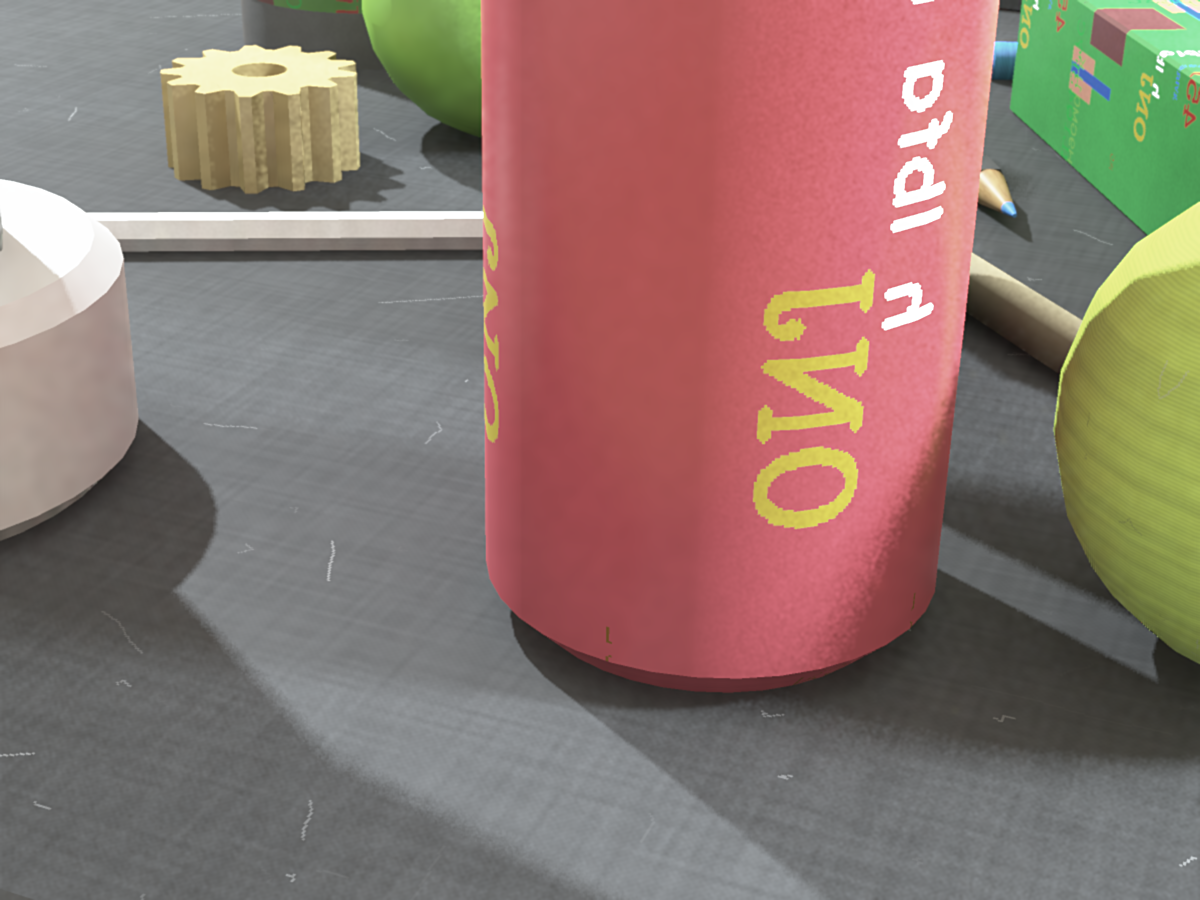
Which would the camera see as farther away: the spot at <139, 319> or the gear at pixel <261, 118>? gear at pixel <261, 118>
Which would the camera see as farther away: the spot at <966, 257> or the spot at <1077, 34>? spot at <1077, 34>
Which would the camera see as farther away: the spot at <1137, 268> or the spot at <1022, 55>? spot at <1022, 55>
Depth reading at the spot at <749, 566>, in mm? 232
